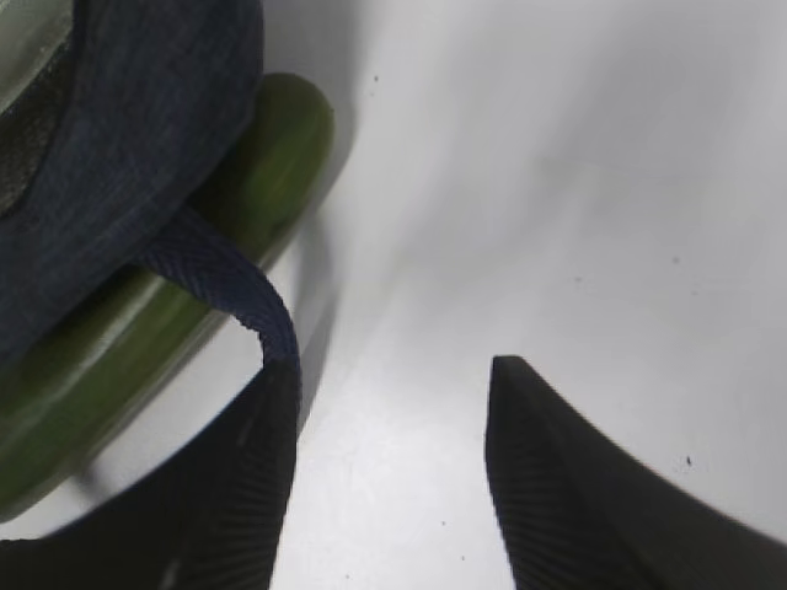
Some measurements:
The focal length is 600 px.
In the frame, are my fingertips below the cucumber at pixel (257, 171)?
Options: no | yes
yes
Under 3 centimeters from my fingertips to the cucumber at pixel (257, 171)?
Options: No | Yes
No
